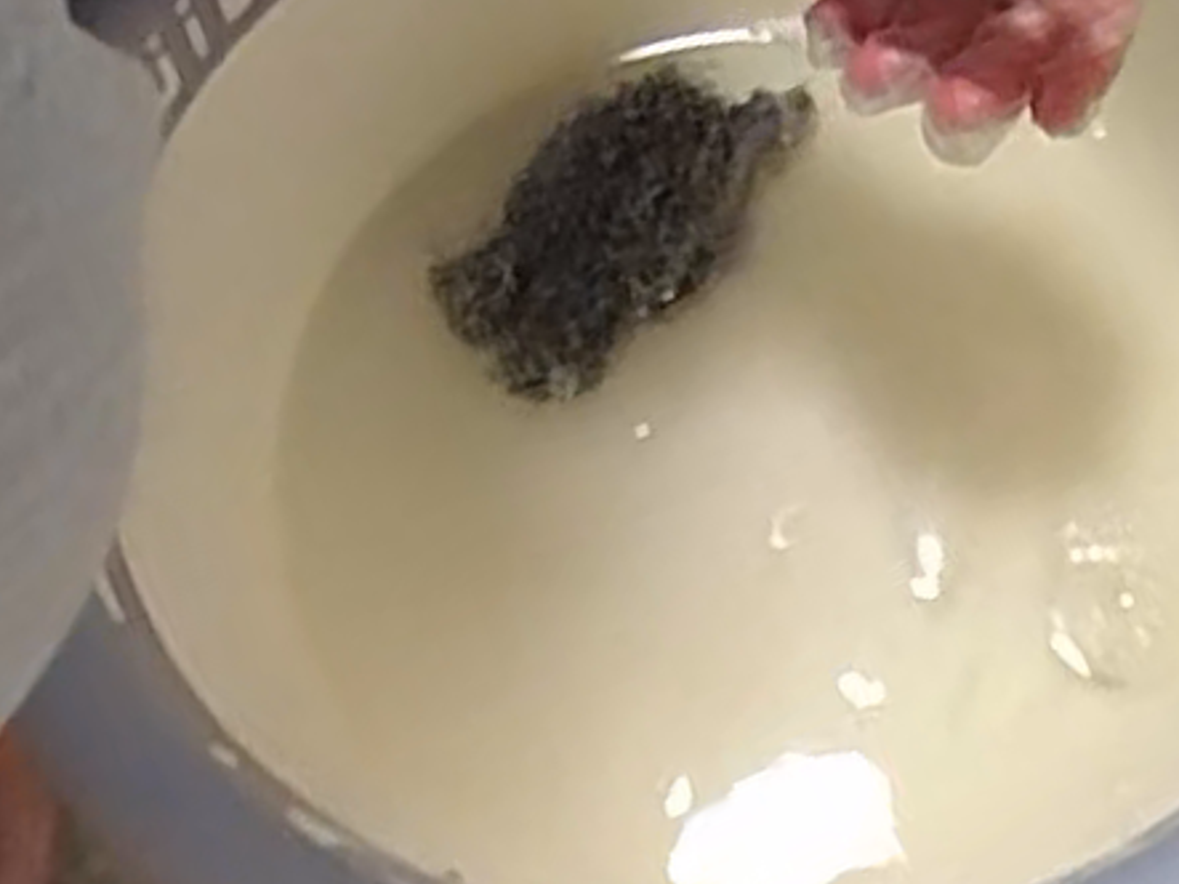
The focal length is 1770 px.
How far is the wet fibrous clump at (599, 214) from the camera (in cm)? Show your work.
Edges: (803, 87), (503, 387)
Real span ≈ 12.0 cm
Span in pixels = √((803 - 503)² + (387 - 87)²) = 424 px
Distance = focal length · real span / span in pixels = 1770 · 12.0 / 424 = 50.1 cm
